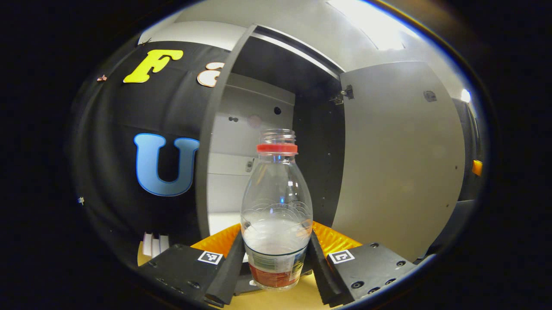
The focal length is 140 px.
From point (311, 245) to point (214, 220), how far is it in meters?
0.397

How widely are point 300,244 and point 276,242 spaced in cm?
1.9

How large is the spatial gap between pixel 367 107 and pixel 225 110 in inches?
18.49

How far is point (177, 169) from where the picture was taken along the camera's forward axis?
0.476m

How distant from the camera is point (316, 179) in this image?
46.0 centimetres

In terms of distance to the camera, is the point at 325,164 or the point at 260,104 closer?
the point at 325,164

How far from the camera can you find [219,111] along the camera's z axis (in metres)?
0.448

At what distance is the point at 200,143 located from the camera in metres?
0.146

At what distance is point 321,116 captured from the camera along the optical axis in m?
0.460

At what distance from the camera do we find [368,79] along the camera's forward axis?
0.274 meters

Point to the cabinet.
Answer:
(263,129)

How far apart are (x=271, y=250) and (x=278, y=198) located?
49 mm

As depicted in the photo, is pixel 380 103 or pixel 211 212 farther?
pixel 211 212

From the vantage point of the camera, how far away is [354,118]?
13.15 inches

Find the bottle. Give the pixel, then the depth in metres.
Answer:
[277, 206], 0.088 metres

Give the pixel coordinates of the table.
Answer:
(297,299)

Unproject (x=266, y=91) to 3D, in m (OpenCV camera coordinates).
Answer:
(-0.039, -0.324, 0.541)

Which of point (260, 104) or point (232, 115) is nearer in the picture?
point (232, 115)

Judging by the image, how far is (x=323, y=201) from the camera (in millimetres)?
417

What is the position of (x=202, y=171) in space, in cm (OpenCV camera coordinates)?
(-8.6, 2.0, 14.6)
